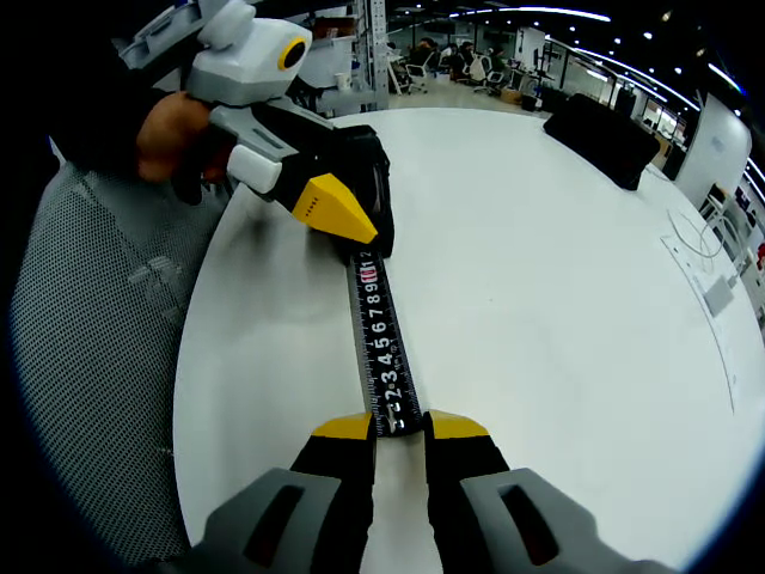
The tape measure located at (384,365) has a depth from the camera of 13 cm.
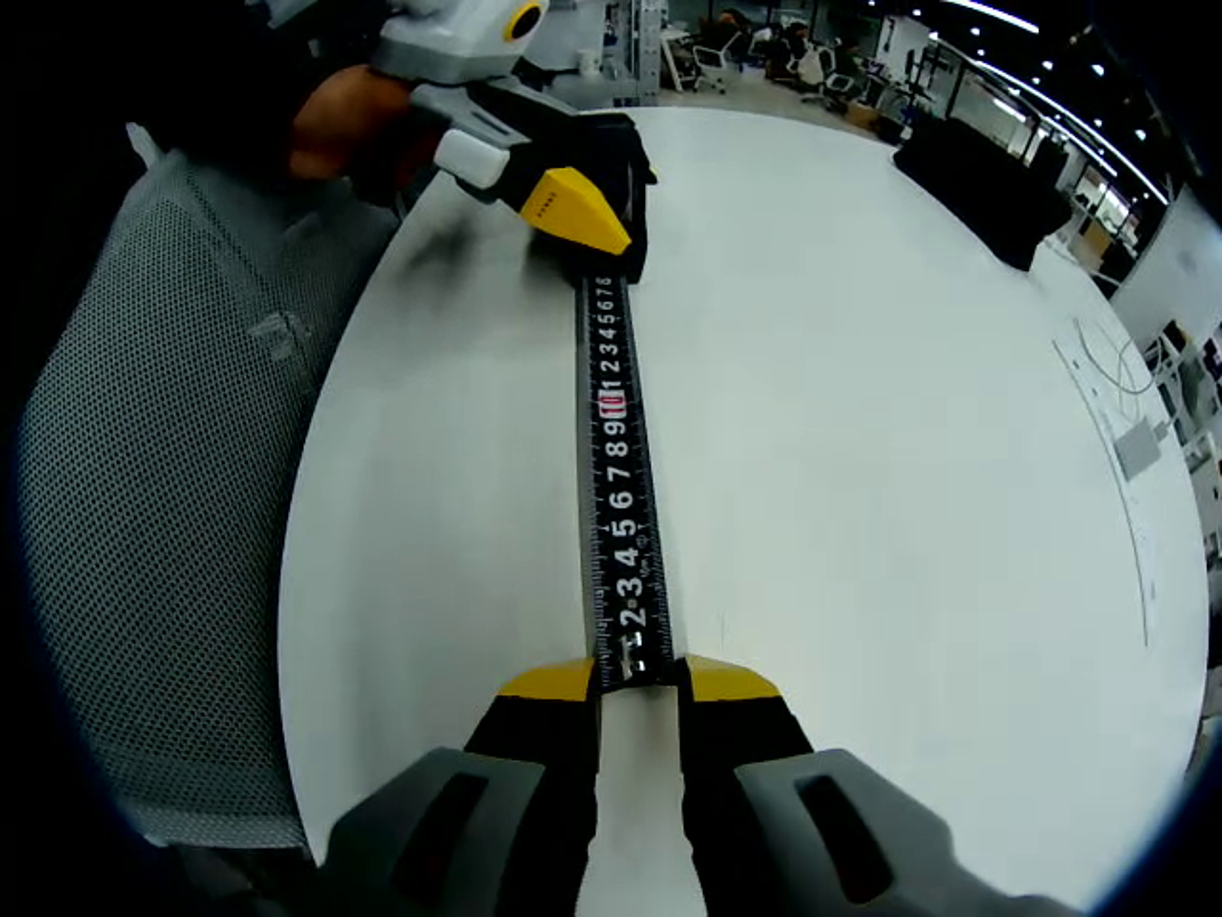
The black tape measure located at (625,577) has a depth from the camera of 13 cm.
